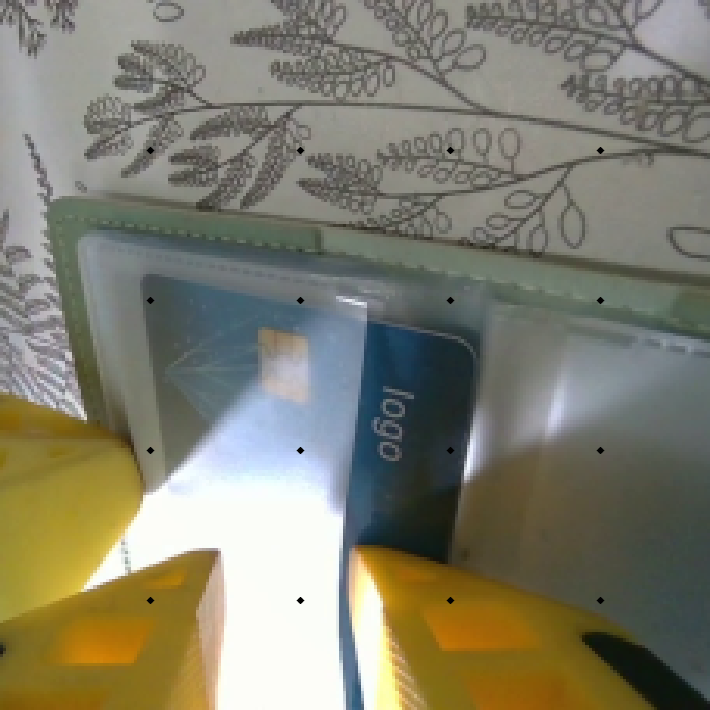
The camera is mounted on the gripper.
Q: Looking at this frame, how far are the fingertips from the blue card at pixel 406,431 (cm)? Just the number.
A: 3.4
